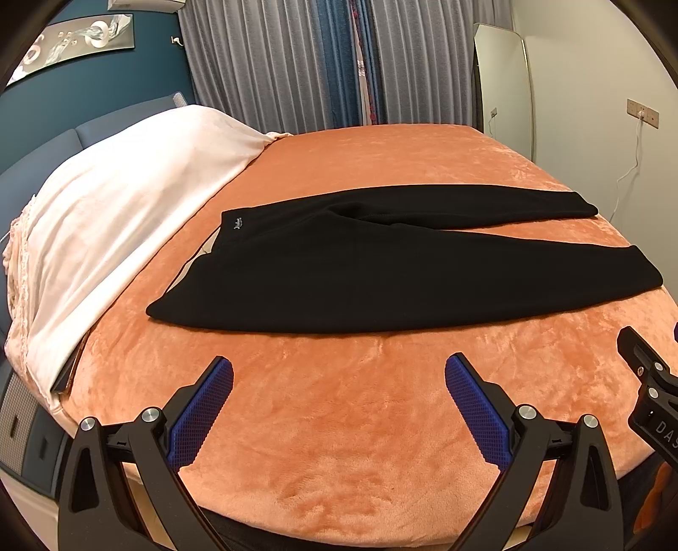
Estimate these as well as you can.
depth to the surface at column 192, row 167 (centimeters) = 72
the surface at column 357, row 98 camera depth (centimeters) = 167
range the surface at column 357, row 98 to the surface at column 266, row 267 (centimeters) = 195
